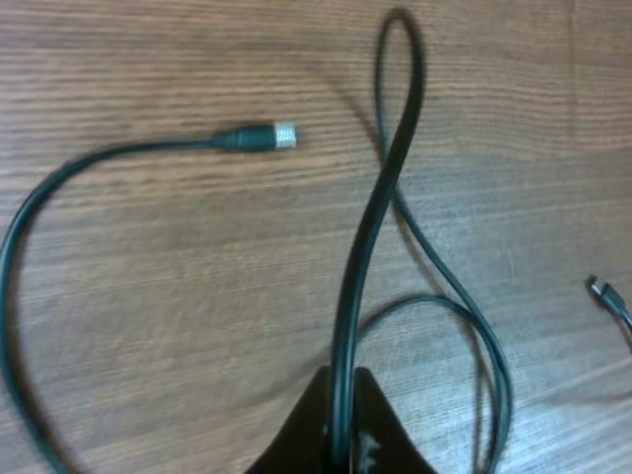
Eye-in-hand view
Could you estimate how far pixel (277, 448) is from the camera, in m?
About 0.061 m.

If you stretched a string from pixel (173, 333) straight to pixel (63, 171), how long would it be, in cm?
Somewhere around 6.6 cm.

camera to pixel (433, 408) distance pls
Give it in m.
The camera is 0.193 m from pixel (433, 408).

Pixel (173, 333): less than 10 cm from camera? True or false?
False

